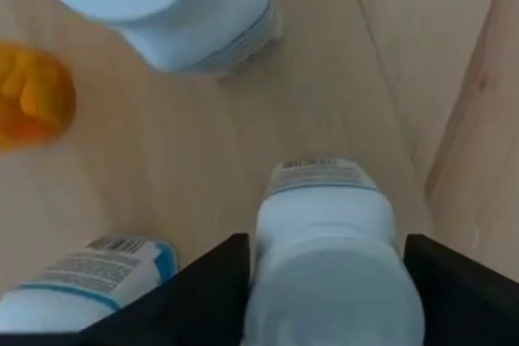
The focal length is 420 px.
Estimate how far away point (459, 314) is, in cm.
7.9
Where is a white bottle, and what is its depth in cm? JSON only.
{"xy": [334, 329], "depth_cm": 8.6}
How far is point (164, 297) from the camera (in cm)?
7.0
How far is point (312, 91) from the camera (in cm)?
16.2
